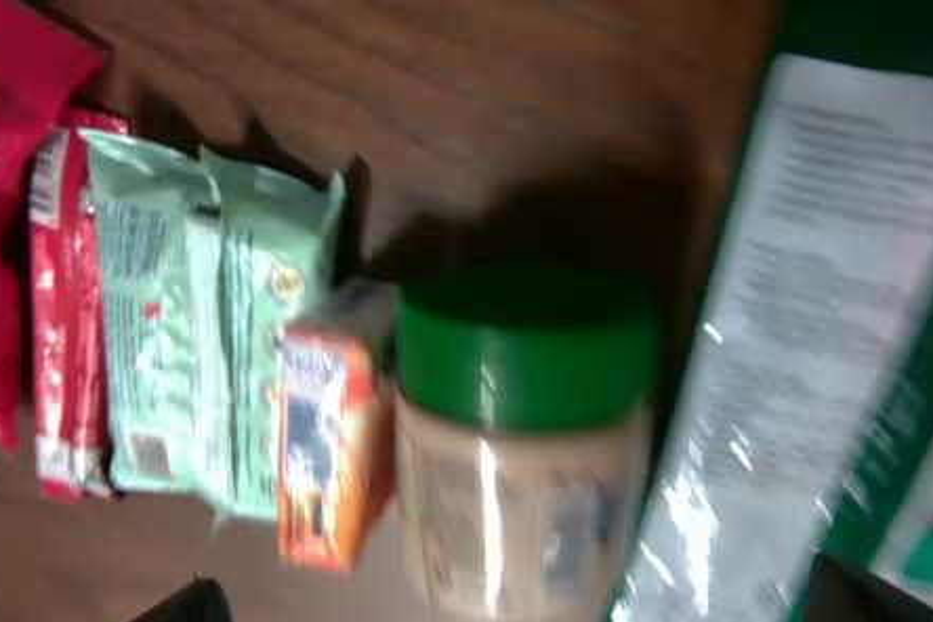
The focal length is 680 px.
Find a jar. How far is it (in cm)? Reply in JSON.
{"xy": [528, 339], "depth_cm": 14.5}
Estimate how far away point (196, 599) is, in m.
0.087
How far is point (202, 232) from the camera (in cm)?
19.6
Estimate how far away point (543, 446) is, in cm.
15.3
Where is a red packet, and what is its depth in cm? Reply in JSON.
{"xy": [66, 259], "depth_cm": 23.0}
